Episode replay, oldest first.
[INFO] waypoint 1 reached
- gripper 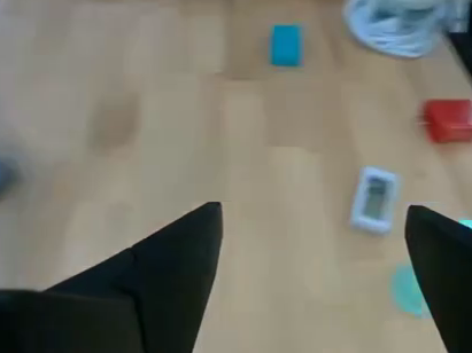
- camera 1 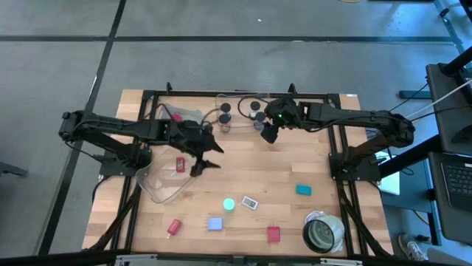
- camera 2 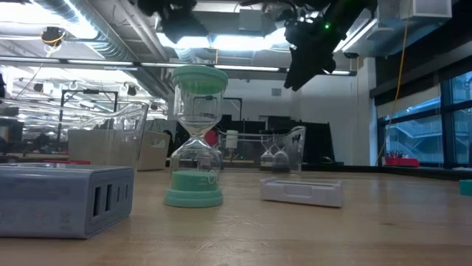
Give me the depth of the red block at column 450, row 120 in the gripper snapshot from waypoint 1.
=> 41 centimetres
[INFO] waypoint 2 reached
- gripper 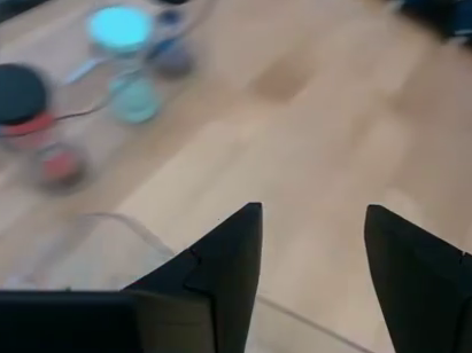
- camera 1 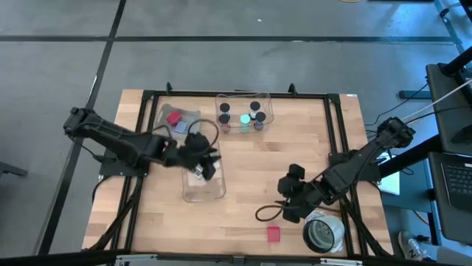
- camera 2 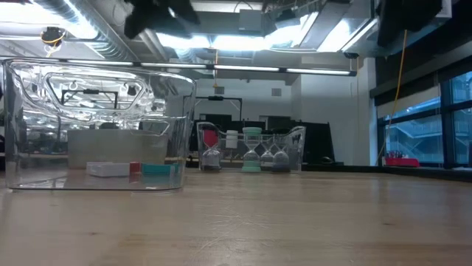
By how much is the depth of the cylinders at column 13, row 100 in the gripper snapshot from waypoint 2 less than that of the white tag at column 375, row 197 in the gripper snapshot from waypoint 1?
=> 13 centimetres
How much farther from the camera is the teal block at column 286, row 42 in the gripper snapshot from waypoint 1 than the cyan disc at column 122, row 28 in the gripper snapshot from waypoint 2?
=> 19 centimetres
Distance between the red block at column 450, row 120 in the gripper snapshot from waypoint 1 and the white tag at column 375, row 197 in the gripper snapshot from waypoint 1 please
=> 14 centimetres
